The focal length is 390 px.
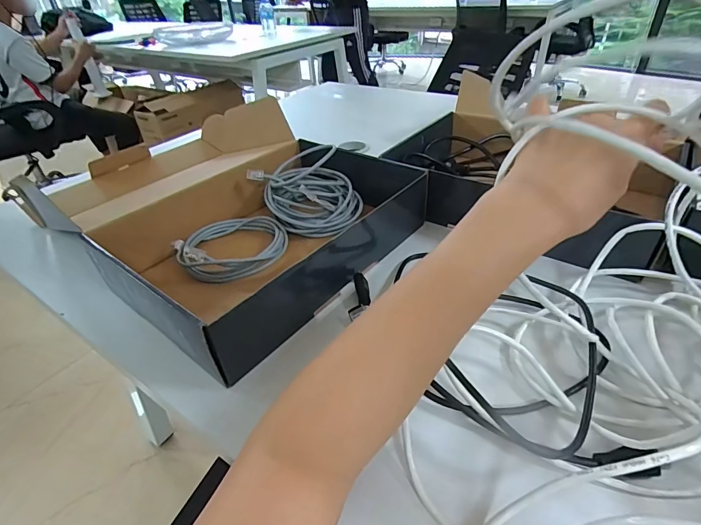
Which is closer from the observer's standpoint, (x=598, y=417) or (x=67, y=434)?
(x=598, y=417)

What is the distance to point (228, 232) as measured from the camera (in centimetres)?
54.2

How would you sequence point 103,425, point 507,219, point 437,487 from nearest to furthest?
point 507,219 → point 437,487 → point 103,425

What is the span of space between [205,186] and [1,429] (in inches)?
52.66

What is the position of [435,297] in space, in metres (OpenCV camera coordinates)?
(0.051, 0.021, 0.238)

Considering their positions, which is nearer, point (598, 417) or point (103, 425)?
point (598, 417)

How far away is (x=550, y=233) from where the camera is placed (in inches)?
9.05

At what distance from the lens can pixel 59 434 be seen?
1.21 metres

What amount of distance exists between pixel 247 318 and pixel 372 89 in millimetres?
1040

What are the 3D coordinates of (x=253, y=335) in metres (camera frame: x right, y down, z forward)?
(-0.099, 0.074, 0.400)

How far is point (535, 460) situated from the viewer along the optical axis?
277mm

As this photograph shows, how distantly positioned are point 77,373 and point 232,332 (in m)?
1.26

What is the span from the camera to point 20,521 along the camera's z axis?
3.358 feet

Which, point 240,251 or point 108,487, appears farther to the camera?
point 108,487

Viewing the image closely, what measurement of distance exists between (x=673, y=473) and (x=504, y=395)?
11.2 cm

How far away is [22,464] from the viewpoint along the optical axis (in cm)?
115.6

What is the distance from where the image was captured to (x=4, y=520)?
3.444 feet

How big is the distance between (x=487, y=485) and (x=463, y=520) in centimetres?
3.1

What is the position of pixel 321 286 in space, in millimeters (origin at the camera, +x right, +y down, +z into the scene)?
(-35, 28, 463)

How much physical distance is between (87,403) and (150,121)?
62.99 inches

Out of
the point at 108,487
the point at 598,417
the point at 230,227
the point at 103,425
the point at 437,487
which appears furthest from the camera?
the point at 103,425

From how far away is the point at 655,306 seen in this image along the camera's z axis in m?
0.34

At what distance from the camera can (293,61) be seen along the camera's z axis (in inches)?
91.61
